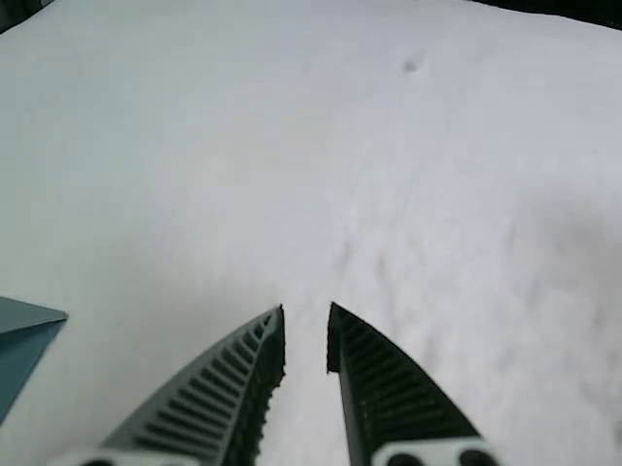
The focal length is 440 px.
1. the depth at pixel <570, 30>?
around 36.5 centimetres
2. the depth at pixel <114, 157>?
around 30.2 centimetres
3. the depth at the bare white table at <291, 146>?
around 30.1 centimetres
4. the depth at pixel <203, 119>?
around 32.0 centimetres
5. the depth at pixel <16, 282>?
around 24.7 centimetres
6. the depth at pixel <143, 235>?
around 26.2 centimetres
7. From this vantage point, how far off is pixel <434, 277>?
around 23.7 centimetres
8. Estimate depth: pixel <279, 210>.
around 26.8 centimetres
